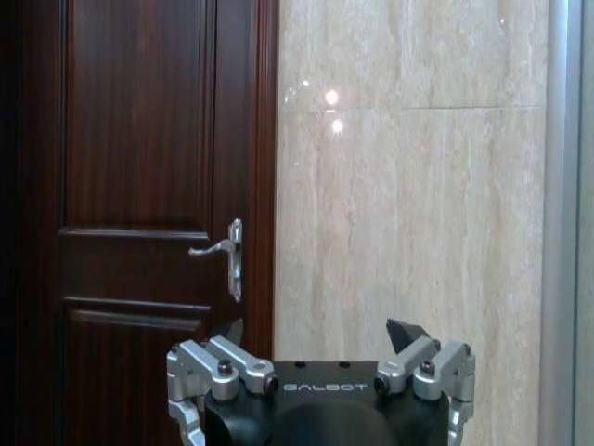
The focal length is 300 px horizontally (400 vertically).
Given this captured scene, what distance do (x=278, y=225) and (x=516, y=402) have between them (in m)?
0.528

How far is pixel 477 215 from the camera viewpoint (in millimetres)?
580

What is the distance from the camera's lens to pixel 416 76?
59.7cm

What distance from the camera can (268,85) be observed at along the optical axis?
0.616m

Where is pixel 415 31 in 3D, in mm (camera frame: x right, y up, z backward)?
(231, 294, -598)

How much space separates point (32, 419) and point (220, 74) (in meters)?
0.875

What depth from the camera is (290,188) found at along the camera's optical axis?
24.80 inches

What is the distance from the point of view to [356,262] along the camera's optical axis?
0.611 m

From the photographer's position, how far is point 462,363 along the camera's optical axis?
0.158 m

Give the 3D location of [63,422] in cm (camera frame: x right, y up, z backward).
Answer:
(-64.4, -39.9, -81.5)

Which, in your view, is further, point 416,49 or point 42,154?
point 42,154

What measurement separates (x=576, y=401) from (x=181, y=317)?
81.7cm

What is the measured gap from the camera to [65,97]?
0.821 m

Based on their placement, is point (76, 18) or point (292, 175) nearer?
point (292, 175)

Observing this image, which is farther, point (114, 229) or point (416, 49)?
point (114, 229)

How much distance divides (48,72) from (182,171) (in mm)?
452

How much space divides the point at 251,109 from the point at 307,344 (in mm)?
387

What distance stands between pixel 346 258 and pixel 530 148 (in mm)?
382

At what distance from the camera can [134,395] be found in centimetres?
78.2

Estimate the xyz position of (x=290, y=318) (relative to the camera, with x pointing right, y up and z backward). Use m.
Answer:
(-0.020, -0.143, -0.630)

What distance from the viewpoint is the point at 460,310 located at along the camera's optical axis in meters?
0.584
